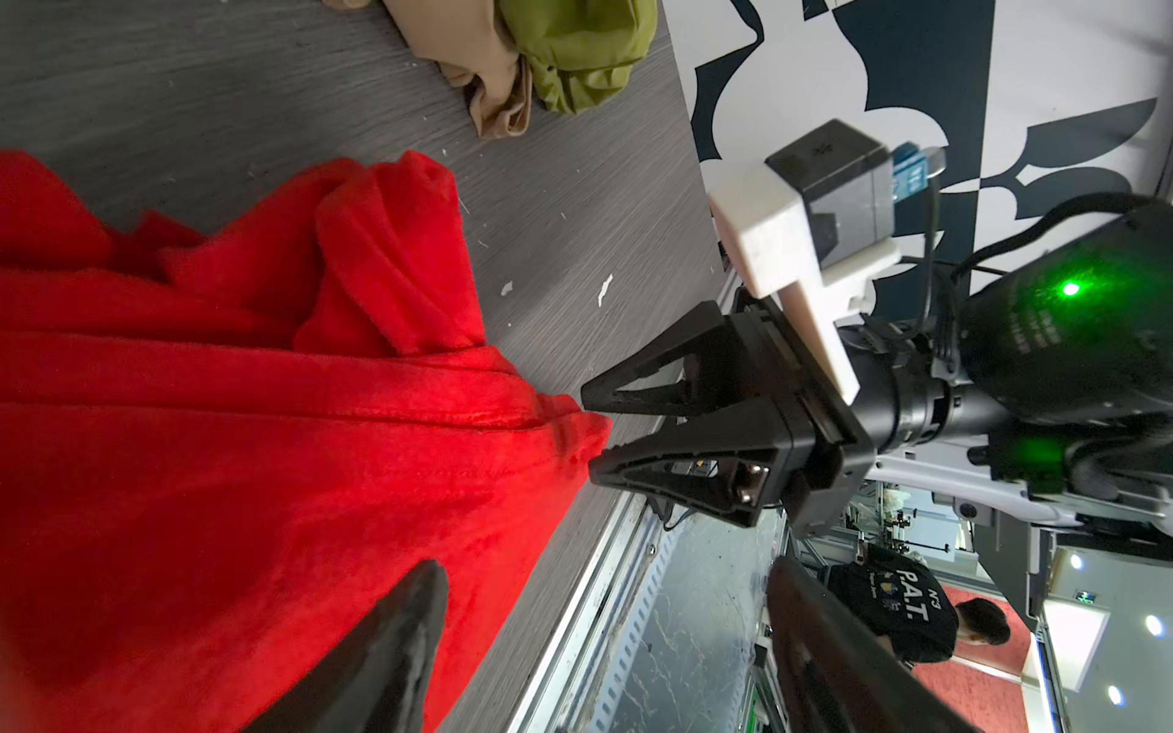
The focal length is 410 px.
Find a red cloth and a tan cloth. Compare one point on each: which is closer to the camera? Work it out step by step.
Red cloth: pixel (270, 429), depth ≈ 12.4 cm
Tan cloth: pixel (454, 32), depth ≈ 20.5 cm
Depths: 12.4 < 20.5
Closer: red cloth
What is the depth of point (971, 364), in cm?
16.7
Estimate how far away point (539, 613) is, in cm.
29.4
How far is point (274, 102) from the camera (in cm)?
16.9
